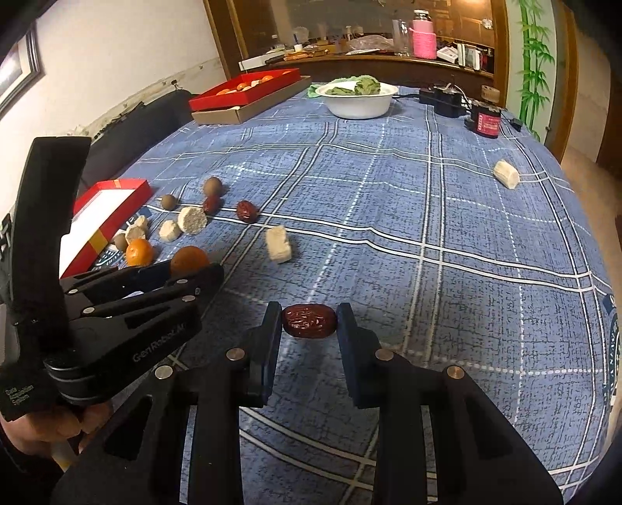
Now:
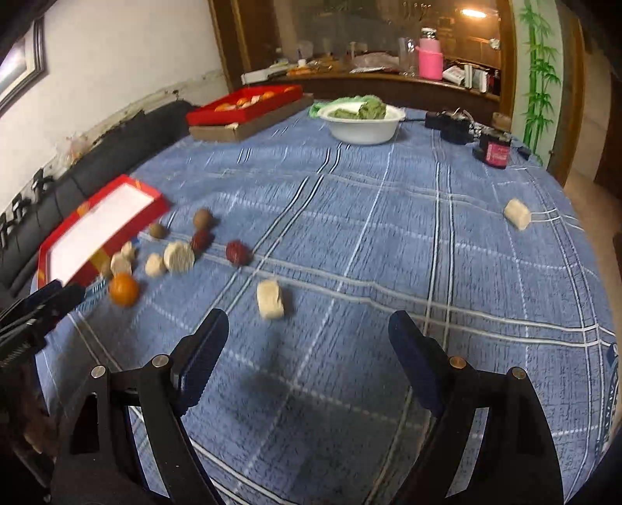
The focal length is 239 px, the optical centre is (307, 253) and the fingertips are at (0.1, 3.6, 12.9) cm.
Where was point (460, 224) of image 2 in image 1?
[450, 182]
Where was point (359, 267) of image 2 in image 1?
[357, 217]
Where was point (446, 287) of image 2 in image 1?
[438, 232]
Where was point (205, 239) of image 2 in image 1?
[215, 204]
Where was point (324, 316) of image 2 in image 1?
[327, 257]
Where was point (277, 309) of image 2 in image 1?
[285, 251]
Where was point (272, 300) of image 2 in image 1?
[281, 243]
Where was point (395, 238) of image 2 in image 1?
[389, 193]
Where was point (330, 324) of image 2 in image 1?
[332, 264]
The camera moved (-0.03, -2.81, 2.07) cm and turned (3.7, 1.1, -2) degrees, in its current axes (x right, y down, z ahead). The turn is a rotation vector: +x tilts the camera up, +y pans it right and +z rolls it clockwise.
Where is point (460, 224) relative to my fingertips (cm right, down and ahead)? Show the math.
Match in image 1: (450, 182)
Lens distortion: too large to triangulate
Depth by eye ≈ 20.2 cm
Right of the camera ≈ 15.2 cm
Down from the camera ≈ -2.8 cm
Offset = (right, down, depth) - fingertips = (15.2, -2.8, 20.2) - (0.1, 3.6, 12.9) = (15.1, -6.4, 7.3) cm
Between the fingers? no
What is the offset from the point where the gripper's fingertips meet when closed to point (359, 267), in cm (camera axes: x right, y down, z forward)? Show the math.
Match in image 1: (357, 217)
Lens distortion: small
Without the rotation = (357, 217) rotated by (-3.7, -1.1, 2) degrees = (353, 234)
Disparity in y = 234 - 267 = -33 px
Pixels from centre = 234 - 253 = -19 px
Depth = (focal length × move down - pixels from centre × move ahead) / disparity = (239 × (-2.81) - (-19) × 2.07) / (-33) = (-671.59 - (-39.33)) / (-33) = -632.26 / (-33) = 19.2 cm
Right of the camera = (x - centre x) × depth / focal length = (359 - 307) × 19.2 / 239 = 4.2 cm
Down from the camera = (y - centre y) × depth / focal length = (267 - 253) × 19.2 / 239 = 1.1 cm
Offset = (right, down, depth) - fingertips = (4.2, 1.1, 19.2) - (0.1, 3.6, 12.9) = (4.1, -2.5, 6.3) cm
Between the fingers? no
